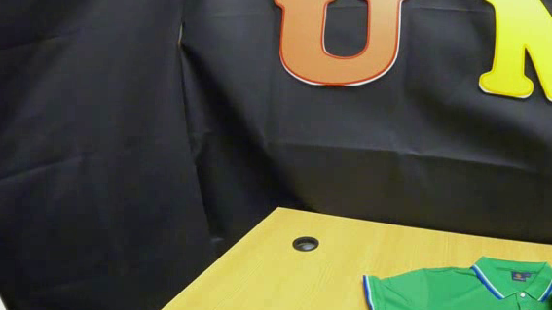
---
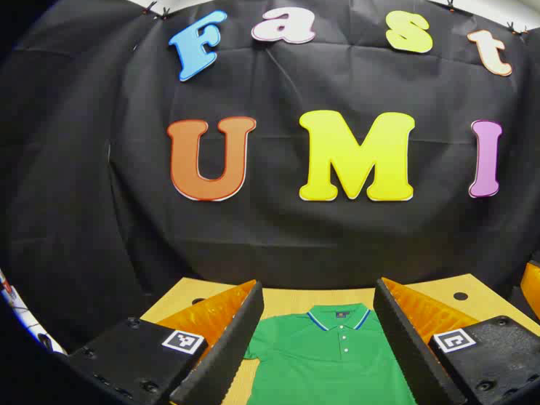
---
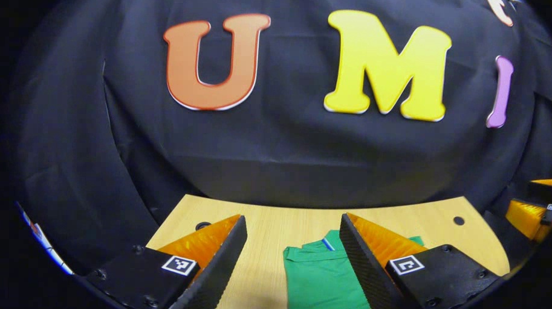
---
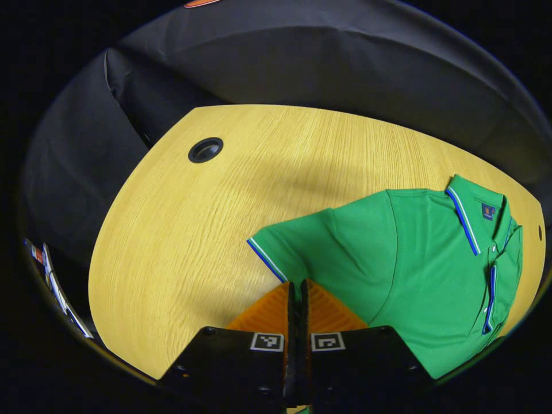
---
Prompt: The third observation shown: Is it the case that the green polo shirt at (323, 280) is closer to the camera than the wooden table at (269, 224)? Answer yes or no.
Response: Yes.

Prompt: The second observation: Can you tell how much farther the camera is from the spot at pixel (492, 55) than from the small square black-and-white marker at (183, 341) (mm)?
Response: 296 mm.

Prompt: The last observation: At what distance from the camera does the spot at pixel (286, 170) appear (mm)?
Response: 204 mm.

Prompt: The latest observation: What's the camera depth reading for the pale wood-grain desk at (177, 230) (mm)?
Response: 187 mm.

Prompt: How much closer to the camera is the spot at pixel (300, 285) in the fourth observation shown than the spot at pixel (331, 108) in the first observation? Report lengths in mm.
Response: 516 mm.

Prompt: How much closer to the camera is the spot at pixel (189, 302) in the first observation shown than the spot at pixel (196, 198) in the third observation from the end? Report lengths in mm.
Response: 294 mm.

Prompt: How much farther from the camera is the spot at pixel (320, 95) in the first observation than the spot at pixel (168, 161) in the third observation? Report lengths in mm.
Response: 101 mm.

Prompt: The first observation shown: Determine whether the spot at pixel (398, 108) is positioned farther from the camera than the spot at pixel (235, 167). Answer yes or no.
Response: No.

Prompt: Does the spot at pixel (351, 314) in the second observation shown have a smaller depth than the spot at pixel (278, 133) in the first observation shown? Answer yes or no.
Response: Yes.

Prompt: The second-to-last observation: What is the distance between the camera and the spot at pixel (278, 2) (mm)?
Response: 351 mm.

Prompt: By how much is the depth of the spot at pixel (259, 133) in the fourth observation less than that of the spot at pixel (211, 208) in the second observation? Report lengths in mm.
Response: 488 mm.

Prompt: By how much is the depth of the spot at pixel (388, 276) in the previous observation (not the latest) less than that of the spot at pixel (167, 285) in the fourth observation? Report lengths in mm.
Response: 96 mm.

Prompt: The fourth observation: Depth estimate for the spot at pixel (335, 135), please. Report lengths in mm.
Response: 223 mm.

